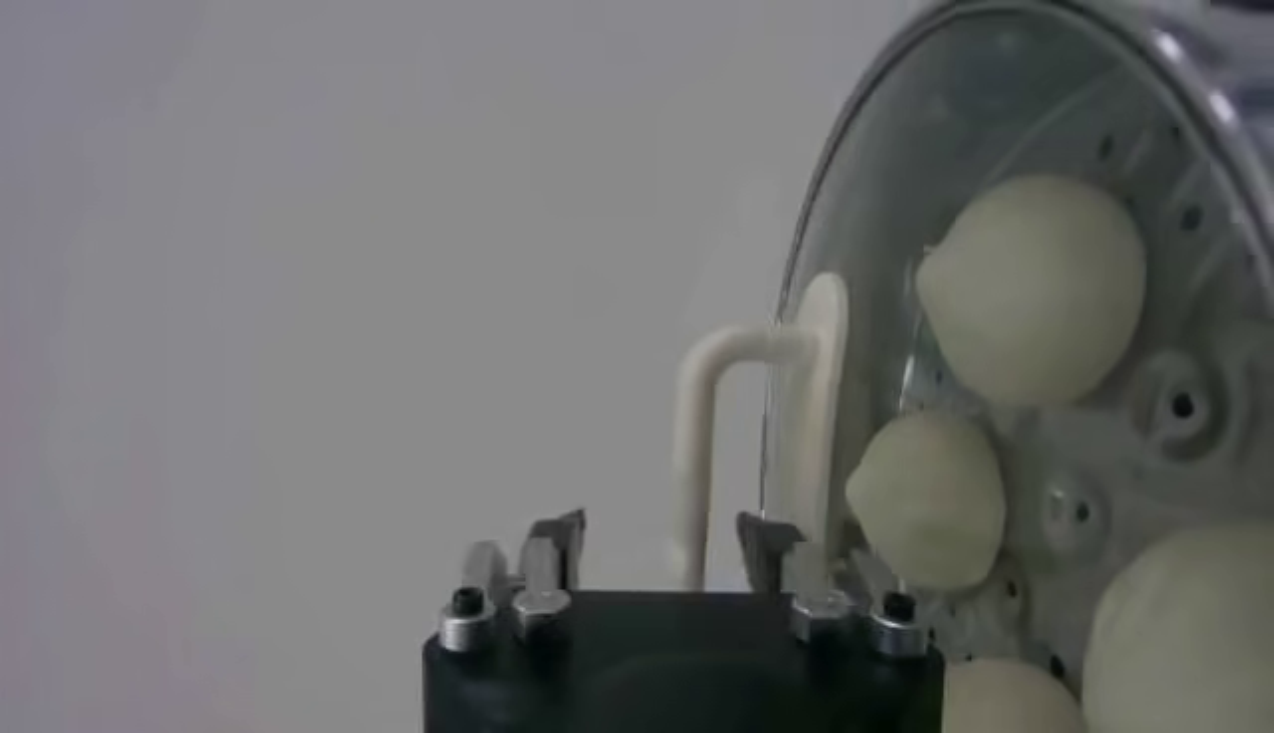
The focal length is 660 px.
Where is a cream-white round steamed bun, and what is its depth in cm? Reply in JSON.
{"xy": [1032, 273], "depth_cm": 20.7}
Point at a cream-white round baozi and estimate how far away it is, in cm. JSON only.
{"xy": [1179, 660], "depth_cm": 13.5}
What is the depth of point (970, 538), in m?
0.249
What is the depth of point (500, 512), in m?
0.582
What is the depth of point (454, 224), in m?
0.537
